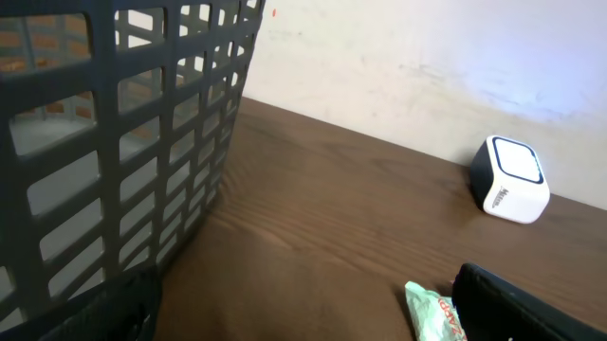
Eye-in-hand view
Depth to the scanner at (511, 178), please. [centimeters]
44.8 centimeters.
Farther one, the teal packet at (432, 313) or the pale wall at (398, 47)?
The pale wall.
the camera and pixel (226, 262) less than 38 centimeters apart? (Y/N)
Y.
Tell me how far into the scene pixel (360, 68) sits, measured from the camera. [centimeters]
55.7 centimeters.
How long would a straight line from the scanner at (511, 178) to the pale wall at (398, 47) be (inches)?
10.9 inches.
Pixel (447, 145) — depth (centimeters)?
59.1 centimeters.
